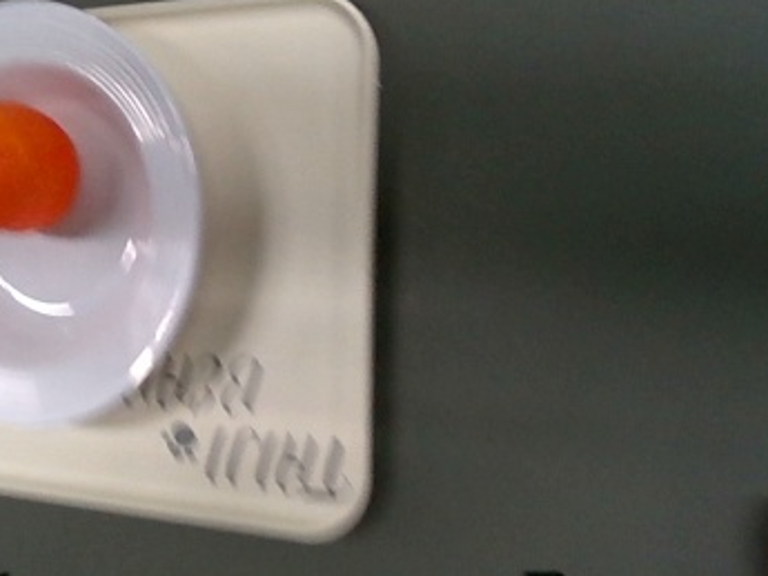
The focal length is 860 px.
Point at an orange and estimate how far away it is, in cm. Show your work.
Position in the image: (5, 163)
Endpoints: (7, 101), (7, 230)
Apparent size = 230 - 101 = 129 px
Real size ≈ 6.4 cm
Depth = focal length · real size / apparent size = 860 · 6.4 / 129 = 42.7 cm
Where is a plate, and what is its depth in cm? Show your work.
Position in the image: (45, 336)
Endpoints: (31, 1), (31, 423)
Apparent size = 423 - 1 = 422 px
Real size ≈ 22.4 cm
Depth = focal length · real size / apparent size = 860 · 22.4 / 422 = 45.6 cm
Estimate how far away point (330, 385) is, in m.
0.428
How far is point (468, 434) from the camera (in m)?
0.408
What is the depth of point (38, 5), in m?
0.447
